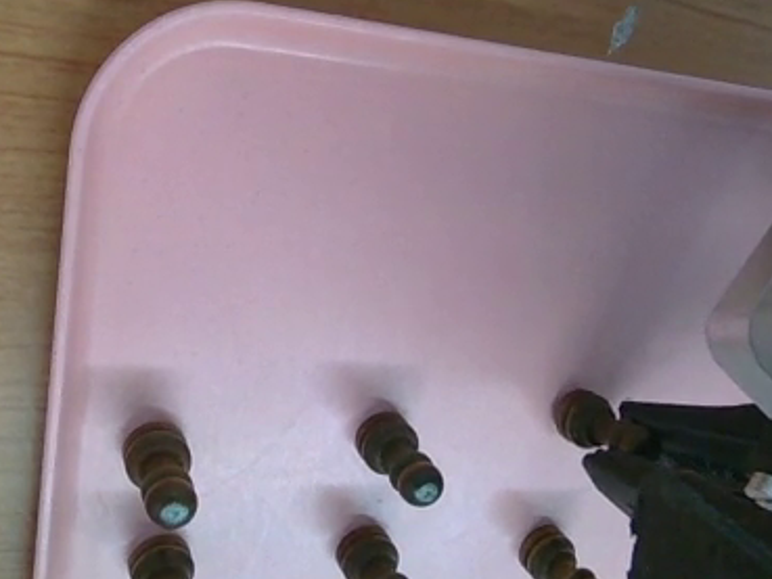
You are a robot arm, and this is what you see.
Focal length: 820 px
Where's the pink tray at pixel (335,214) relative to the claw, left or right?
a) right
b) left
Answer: a
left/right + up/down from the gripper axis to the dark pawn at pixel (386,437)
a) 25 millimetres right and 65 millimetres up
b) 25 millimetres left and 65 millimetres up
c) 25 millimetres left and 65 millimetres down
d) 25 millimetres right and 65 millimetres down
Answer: d
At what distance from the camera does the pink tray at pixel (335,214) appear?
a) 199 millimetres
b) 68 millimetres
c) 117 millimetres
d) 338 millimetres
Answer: a
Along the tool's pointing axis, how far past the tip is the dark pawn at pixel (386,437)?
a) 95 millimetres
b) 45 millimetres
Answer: a
